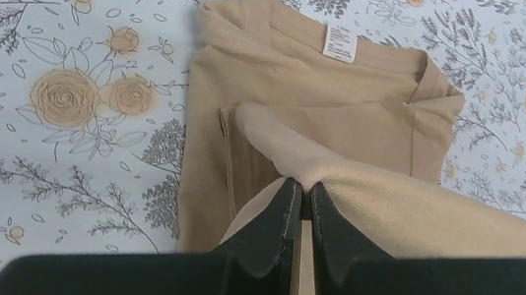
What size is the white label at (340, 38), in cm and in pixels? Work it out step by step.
Actual span ≈ 3.1 cm
Endpoints: (337, 60), (343, 27)
Apparent span = √((343 − 337)² + (60 − 27)²) = 34 px
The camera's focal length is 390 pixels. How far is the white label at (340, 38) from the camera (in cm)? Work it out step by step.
Distance = focal length × actual span / apparent span = 390 × 3.1 / 34 = 35.6 cm
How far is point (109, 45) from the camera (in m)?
0.268
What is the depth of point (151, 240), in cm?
28.5
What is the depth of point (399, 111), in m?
0.368
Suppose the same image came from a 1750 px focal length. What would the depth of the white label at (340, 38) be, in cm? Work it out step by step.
Distance = focal length × actual span / apparent span = 1750 × 3.1 / 34 = 159.6 cm
